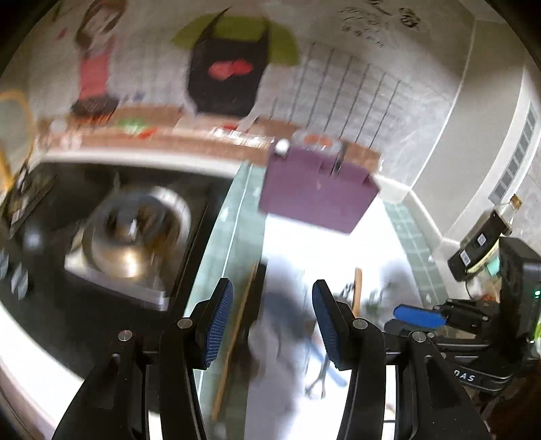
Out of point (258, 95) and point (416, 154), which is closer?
point (258, 95)

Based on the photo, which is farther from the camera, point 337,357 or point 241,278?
point 241,278

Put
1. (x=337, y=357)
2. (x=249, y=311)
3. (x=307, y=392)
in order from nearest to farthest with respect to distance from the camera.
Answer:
(x=337, y=357) < (x=307, y=392) < (x=249, y=311)

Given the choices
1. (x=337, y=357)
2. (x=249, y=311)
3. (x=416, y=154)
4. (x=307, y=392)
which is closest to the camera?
(x=337, y=357)

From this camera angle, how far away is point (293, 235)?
13.35 inches

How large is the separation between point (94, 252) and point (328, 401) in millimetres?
356

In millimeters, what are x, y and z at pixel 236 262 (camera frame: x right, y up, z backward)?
(-45, -43, -269)

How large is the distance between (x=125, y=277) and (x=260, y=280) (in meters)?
0.179

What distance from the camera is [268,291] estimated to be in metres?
0.259

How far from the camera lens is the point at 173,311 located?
0.666 feet

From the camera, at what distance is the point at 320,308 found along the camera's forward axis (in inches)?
3.88

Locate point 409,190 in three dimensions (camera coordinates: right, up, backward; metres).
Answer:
(0.398, 0.111, -0.495)

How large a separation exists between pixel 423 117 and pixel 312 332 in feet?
1.741

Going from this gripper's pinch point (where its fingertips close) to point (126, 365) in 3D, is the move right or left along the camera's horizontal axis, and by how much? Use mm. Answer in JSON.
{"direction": "left", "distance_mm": 50}

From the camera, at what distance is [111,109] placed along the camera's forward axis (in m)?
0.352

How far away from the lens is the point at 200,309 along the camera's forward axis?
0.088m

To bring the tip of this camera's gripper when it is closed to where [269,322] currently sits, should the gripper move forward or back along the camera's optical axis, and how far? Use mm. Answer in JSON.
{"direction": "forward", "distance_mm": 99}

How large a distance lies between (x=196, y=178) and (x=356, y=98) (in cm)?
37.8

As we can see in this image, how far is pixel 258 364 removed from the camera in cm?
18.9

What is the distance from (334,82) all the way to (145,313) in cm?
50.4

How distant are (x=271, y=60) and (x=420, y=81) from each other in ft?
1.124

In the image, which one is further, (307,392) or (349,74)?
(349,74)

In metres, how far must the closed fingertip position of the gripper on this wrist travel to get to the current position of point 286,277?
0.154

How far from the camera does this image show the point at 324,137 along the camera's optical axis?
429 mm

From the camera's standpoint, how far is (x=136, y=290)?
0.204 m

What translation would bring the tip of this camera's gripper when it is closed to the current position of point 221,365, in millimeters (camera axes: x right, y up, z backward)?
(-51, -104, -47)

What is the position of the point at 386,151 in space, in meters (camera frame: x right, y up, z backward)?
(0.287, 0.195, -0.436)
